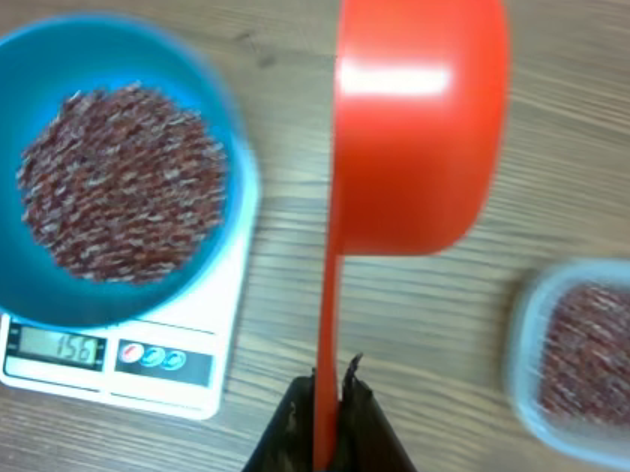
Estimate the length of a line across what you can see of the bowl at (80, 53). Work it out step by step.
Physical span ≈ 16.4 cm
Edges: (81, 15), (81, 325)
Apparent span = 325 - 15 = 310 px
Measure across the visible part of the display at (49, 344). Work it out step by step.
Physical span ≈ 5.3 cm
Edges: (19, 339), (96, 352)
Apparent span = sqrt((96 - 19)^2 + (352 - 339)^2) = 78 px
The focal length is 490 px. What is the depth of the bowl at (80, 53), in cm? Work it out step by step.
Depth = focal length * physical span / apparent span = 490 * 16.4 / 310 = 25.9 cm
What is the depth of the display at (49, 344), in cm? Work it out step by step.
Depth = focal length * physical span / apparent span = 490 * 5.3 / 78 = 33.3 cm
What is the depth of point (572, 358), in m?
0.32
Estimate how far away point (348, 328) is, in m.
0.35
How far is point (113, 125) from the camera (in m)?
0.30
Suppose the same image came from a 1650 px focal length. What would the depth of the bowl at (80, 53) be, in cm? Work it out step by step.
Depth = focal length * physical span / apparent span = 1650 * 16.4 / 310 = 87.3 cm
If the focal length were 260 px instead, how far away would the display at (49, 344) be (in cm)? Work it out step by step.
Depth = focal length * physical span / apparent span = 260 * 5.3 / 78 = 17.7 cm
